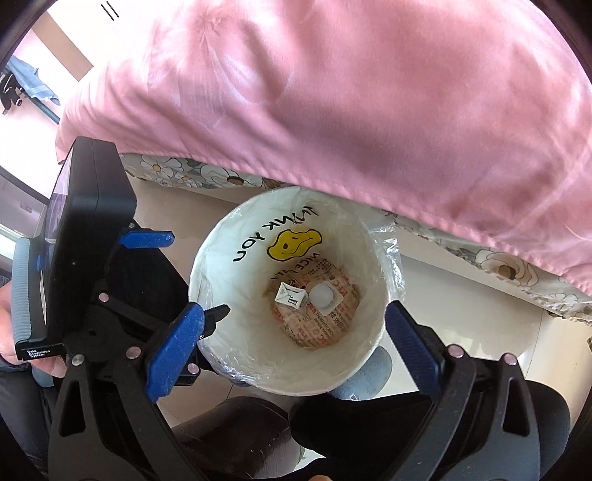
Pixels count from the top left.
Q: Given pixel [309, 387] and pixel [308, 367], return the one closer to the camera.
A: pixel [309, 387]
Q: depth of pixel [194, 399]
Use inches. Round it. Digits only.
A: 20
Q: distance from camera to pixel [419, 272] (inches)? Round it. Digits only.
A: 19
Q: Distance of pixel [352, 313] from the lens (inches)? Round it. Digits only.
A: 18
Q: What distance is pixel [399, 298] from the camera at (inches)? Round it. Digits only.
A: 8
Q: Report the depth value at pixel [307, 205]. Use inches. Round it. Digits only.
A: 12
